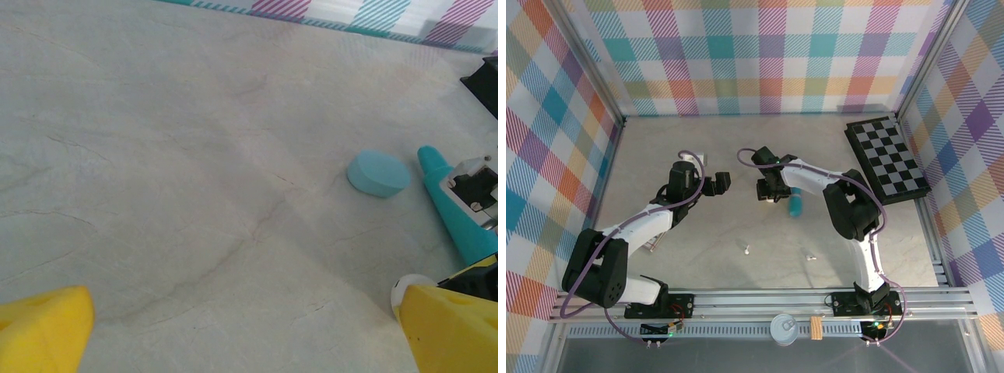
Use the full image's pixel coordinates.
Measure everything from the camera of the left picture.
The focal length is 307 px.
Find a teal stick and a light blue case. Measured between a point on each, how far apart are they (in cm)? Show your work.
Teal stick: at (459, 222), depth ≈ 29.2 cm
Light blue case: at (379, 171), depth ≈ 29.2 cm
Gap across the image ≈ 9.2 cm
Depth gap = 29.2 - 29.2 = 0.0 cm
Total distance = √(gap across the image² + depth gap²) = √(9.2² + 0.0²) = 9.2 cm
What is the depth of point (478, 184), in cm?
18.4
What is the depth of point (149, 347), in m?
0.19
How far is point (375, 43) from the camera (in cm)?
48.0
